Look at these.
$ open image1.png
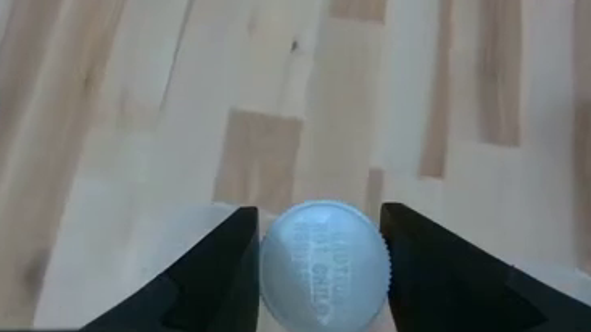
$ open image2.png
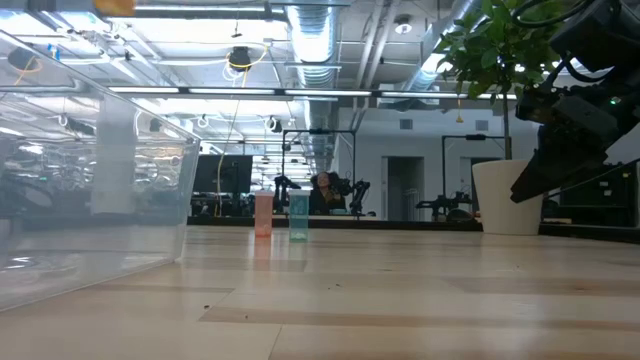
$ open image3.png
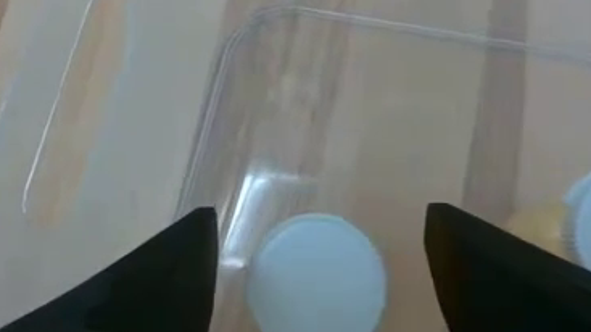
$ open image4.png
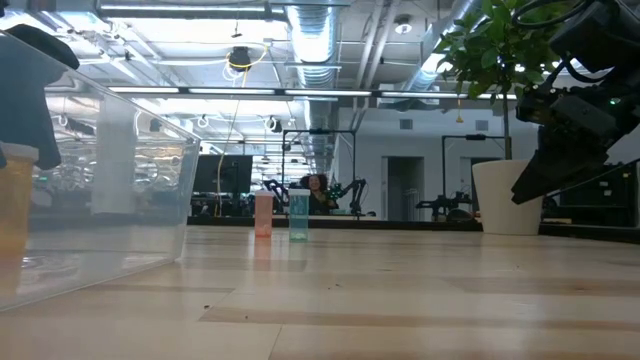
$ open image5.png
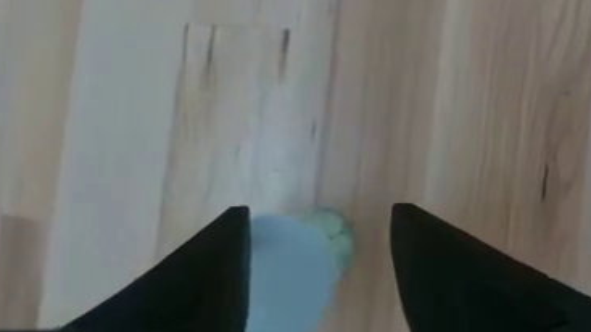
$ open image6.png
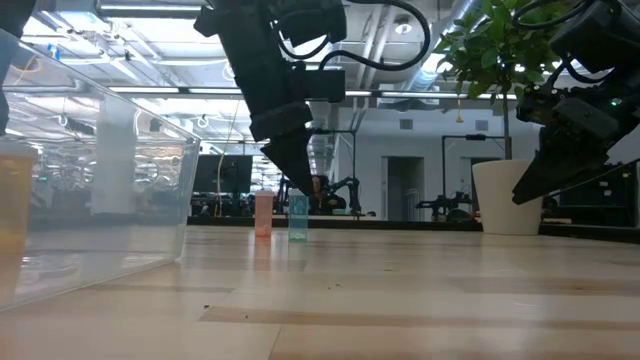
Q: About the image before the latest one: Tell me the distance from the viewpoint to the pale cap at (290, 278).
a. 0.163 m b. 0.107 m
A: b
